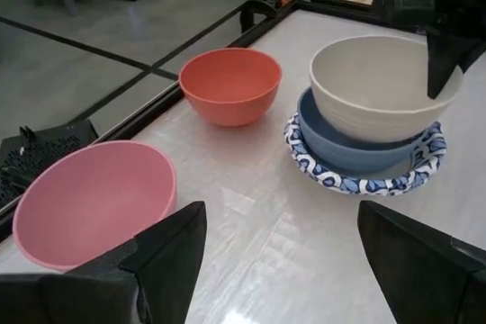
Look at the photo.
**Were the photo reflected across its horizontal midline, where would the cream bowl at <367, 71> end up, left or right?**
Right

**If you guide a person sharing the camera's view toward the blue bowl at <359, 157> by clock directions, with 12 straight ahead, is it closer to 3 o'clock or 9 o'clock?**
3 o'clock

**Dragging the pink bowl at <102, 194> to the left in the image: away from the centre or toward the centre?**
Away from the centre

